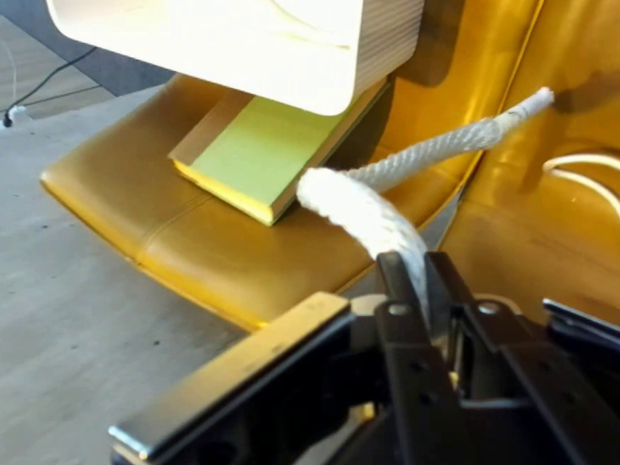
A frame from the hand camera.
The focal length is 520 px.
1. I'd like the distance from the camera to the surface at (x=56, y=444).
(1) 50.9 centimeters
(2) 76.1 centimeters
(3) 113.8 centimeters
(1)
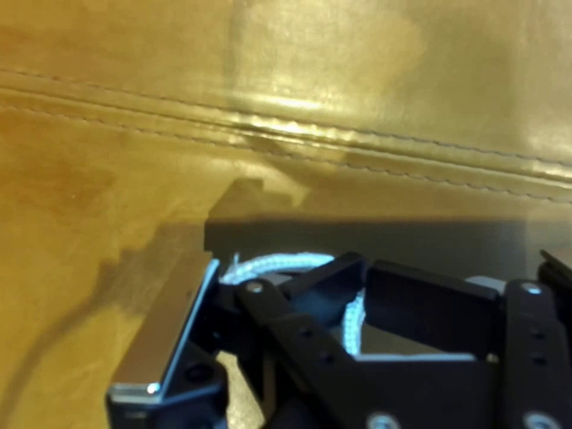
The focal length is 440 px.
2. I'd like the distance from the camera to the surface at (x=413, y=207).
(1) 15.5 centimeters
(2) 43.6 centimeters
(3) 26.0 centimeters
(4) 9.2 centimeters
(1)
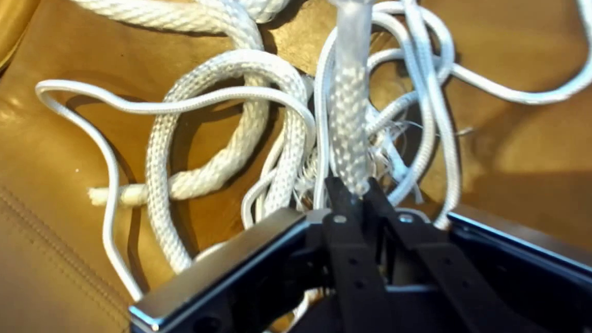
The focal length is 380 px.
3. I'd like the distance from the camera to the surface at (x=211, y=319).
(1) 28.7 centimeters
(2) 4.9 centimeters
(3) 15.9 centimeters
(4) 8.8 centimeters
(4)
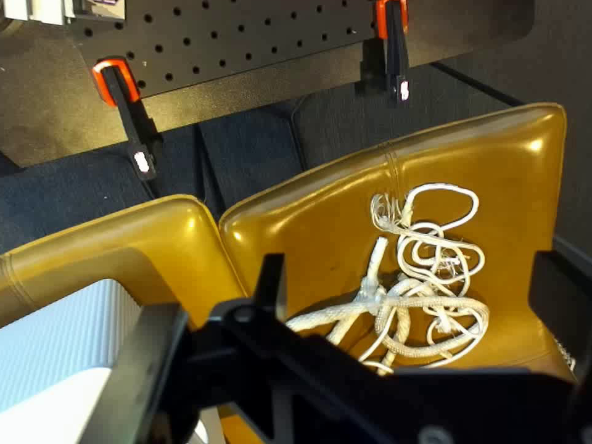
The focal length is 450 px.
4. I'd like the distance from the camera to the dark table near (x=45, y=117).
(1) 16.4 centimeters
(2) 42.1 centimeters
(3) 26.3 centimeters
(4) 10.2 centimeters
(2)
